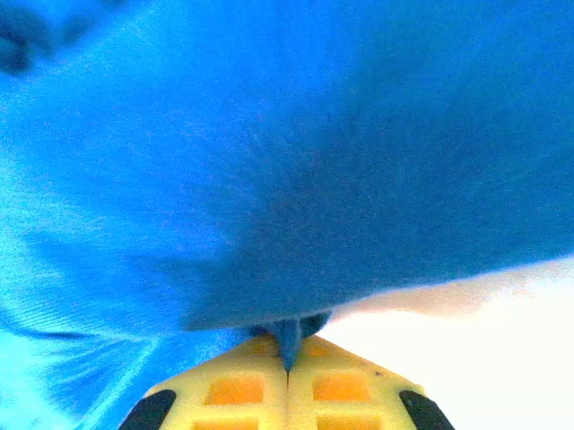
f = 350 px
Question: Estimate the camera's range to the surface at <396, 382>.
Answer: approximately 6.6 cm

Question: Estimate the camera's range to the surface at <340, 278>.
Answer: approximately 9.5 cm

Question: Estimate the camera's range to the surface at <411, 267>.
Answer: approximately 9.2 cm

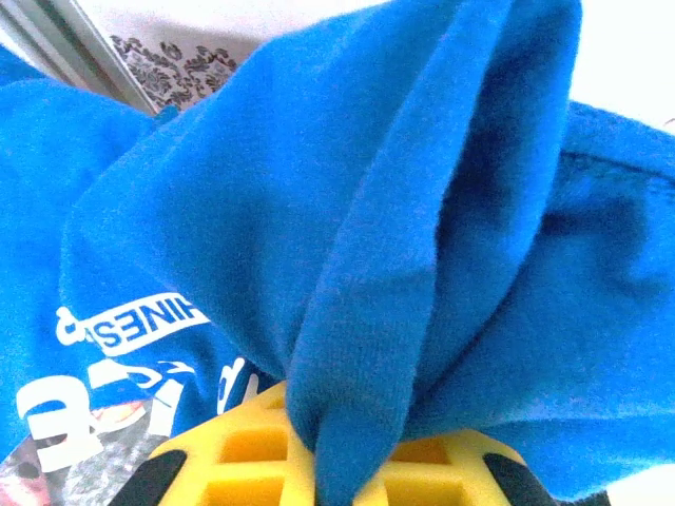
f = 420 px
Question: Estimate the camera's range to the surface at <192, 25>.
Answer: approximately 24.2 cm

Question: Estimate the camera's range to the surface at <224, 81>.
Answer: approximately 28.1 cm

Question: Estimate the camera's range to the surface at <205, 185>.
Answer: approximately 8.4 cm

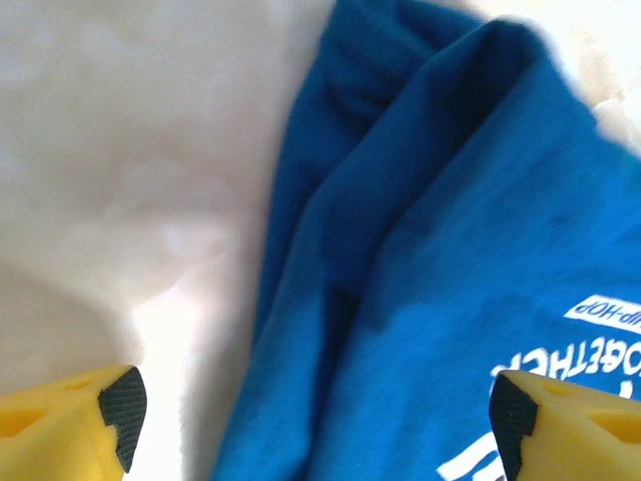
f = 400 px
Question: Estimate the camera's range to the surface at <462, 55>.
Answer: approximately 10.1 cm

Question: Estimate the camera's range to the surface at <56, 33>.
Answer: approximately 8.1 cm

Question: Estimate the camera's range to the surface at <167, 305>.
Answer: approximately 10.3 cm

